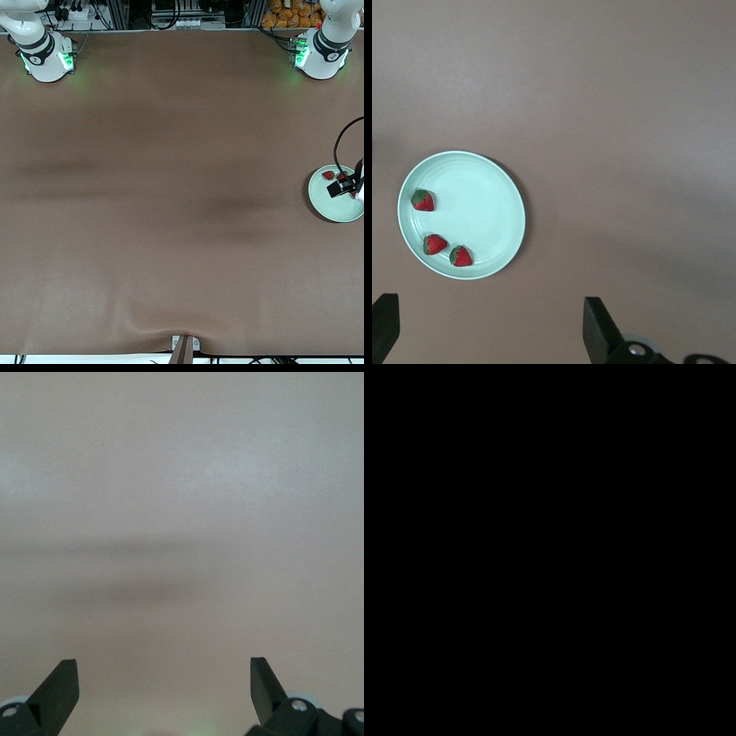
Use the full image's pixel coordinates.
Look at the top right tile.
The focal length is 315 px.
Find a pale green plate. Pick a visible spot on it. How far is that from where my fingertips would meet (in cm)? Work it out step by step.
Where the fingertips would meet: at (491, 314), depth ≈ 16.4 cm
Pale green plate: at (489, 188), depth ≈ 46.9 cm
Forward = object depth − fingertip depth = 46.9 − 16.4 = 30.5 cm
Right of the fingertips ≈ -2.2 cm
Down from the fingertips ≈ -7.3 cm
Distance = √(forward² + right² + down²) = √(30.5² + (-2.2)² + (-7.3)²) = 31.4 cm
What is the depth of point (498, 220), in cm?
47.8
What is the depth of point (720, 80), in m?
0.39
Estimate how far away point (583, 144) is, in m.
0.44
